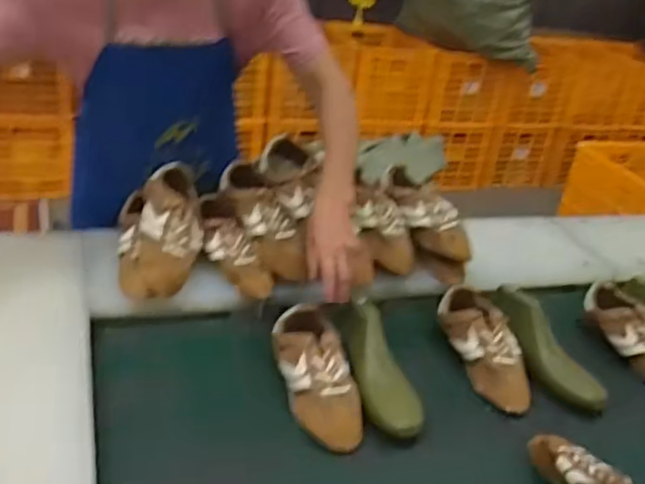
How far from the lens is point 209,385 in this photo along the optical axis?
957mm

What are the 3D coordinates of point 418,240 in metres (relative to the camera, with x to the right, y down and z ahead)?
(0.178, -0.003, 1.255)

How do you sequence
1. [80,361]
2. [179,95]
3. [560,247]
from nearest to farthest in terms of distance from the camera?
1. [80,361]
2. [179,95]
3. [560,247]

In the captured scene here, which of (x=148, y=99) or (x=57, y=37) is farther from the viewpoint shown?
(x=148, y=99)

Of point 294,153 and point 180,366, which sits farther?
point 294,153

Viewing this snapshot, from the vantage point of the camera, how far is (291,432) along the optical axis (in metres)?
0.939

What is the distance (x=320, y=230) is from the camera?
39.74 inches

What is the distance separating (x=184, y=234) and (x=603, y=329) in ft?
2.425

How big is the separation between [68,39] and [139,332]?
1.487ft

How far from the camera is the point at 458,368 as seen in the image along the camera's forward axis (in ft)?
3.506

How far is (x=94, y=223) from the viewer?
1.271 m

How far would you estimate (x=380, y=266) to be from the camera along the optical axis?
1169mm

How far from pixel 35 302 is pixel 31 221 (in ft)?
2.144

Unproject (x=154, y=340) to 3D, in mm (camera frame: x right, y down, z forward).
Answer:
(-253, 149, 1019)

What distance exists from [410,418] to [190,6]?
70.2 centimetres

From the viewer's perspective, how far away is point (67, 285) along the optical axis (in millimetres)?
1084

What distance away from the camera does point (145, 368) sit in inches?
37.59

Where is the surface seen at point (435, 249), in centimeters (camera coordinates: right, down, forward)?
(20.8, 1.4, 124.0)

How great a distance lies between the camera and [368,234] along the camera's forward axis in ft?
3.889

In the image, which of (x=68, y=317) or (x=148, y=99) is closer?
(x=68, y=317)

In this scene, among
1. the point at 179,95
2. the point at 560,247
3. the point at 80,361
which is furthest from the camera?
the point at 560,247

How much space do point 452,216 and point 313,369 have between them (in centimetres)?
45.1

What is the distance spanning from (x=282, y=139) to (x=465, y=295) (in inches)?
16.61
